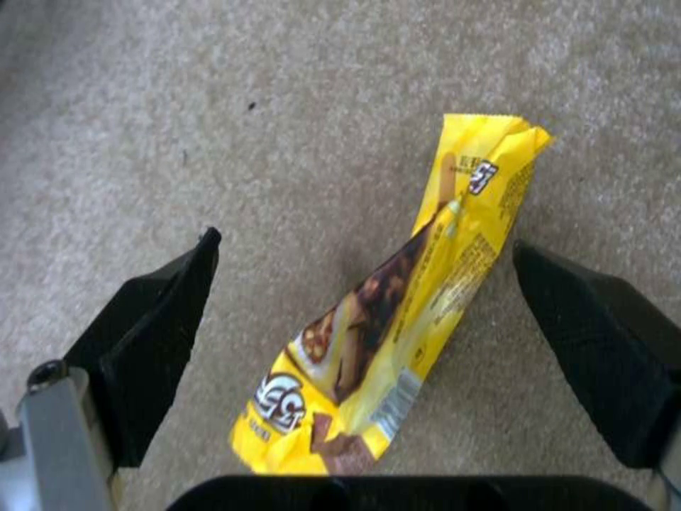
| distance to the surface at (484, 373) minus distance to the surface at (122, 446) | 4.6 inches |
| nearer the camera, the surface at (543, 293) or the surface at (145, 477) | The surface at (543, 293) |
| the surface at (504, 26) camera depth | 8.1 inches |
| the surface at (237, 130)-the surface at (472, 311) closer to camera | The surface at (472, 311) |
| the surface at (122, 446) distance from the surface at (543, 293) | 4.7 inches |
